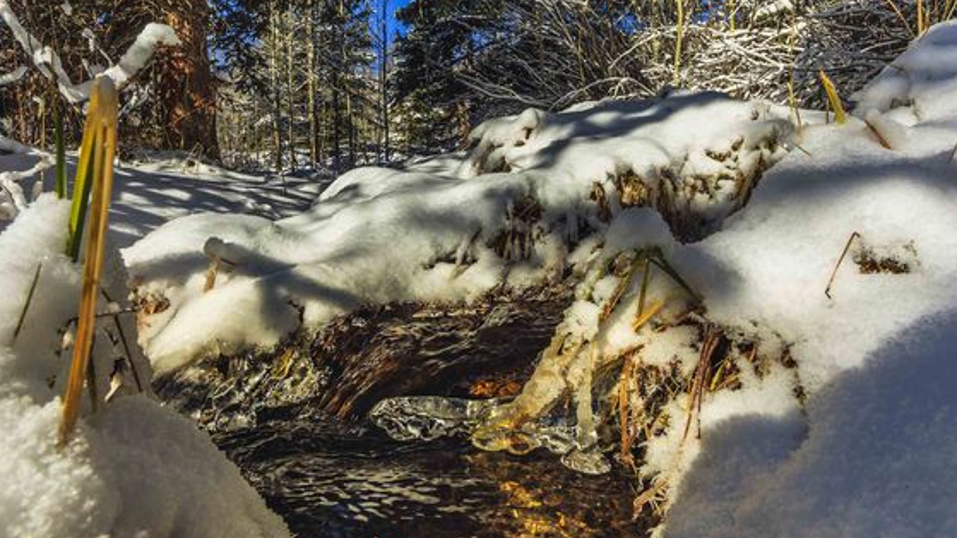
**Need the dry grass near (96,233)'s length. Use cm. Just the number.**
26.4

